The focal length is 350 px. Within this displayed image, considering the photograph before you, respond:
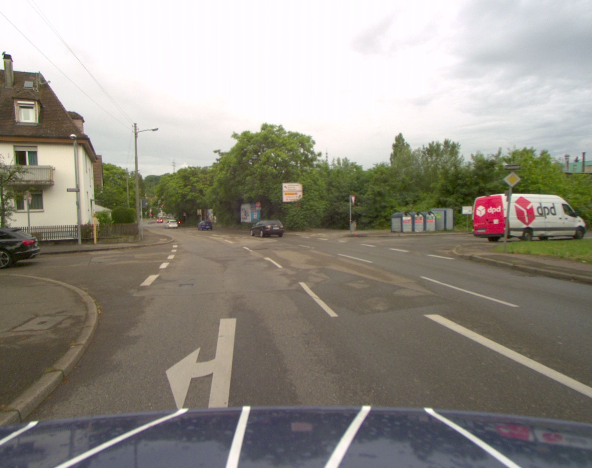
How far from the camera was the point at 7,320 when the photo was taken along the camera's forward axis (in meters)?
5.26

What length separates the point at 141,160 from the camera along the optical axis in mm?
29468

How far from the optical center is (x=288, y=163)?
123 ft

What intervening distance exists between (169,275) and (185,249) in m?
9.01

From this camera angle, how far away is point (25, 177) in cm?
1960

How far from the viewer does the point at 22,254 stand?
37.2ft

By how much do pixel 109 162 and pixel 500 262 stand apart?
75.8 meters

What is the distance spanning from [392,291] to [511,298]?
2.27 meters

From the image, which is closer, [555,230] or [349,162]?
[555,230]

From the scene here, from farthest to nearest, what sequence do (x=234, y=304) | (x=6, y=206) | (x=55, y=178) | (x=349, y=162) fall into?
(x=349, y=162), (x=55, y=178), (x=6, y=206), (x=234, y=304)

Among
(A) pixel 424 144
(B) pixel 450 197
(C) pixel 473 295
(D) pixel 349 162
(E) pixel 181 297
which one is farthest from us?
(D) pixel 349 162

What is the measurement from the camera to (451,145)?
40.7 metres

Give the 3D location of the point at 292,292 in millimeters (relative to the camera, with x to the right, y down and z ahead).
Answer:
(-147, 1332, 8240)

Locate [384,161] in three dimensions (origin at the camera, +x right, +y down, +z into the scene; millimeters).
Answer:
(10506, -8955, 45665)

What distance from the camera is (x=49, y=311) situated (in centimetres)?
595

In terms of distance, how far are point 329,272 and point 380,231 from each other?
79.0 feet

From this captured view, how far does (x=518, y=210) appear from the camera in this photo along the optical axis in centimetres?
2020

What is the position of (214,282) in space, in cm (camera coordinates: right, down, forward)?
(-225, 130, 934)

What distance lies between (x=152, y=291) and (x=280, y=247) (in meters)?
11.7

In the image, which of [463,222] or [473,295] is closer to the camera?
[473,295]

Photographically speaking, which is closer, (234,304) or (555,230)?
(234,304)

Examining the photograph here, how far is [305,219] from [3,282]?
88.6 feet

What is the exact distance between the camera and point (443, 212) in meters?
31.6
